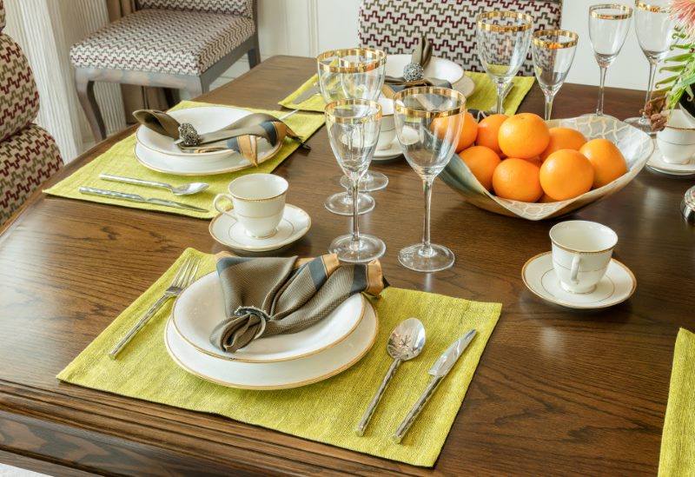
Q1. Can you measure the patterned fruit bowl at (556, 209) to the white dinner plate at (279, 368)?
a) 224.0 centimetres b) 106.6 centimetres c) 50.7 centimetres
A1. c

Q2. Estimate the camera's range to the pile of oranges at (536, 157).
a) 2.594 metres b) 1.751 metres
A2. b

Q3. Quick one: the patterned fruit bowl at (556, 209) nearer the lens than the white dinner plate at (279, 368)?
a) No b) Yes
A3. a

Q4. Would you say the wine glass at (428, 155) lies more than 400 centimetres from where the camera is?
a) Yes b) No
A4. b

